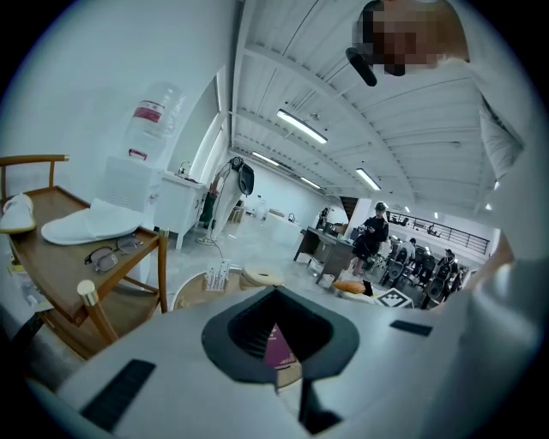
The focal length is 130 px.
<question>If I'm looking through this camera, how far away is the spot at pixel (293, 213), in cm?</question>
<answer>about 527.7 centimetres</answer>
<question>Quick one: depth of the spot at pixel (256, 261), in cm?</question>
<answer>about 198.3 centimetres</answer>
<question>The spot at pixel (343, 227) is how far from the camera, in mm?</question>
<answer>about 5339 millimetres</answer>
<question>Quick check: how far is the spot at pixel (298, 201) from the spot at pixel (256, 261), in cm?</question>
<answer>about 375.8 centimetres</answer>
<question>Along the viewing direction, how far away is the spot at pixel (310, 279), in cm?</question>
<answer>about 204.4 centimetres</answer>
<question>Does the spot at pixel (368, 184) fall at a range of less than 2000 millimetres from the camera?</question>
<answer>no</answer>
